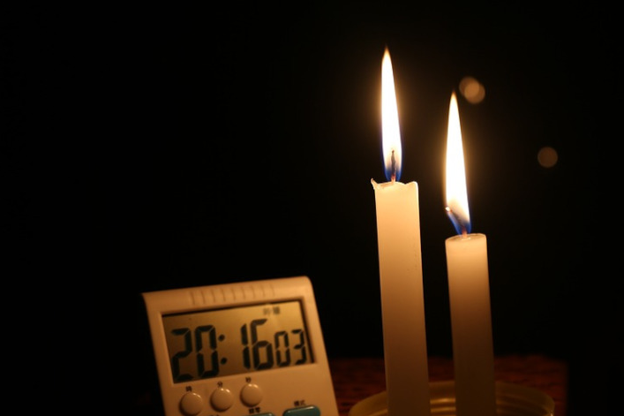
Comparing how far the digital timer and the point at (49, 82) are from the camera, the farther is the point at (49, 82).
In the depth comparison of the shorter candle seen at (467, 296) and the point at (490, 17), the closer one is the shorter candle seen at (467, 296).
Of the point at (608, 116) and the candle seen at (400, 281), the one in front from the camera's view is the candle seen at (400, 281).
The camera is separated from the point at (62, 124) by 83 cm.
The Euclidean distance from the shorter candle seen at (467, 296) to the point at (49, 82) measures 40 cm.
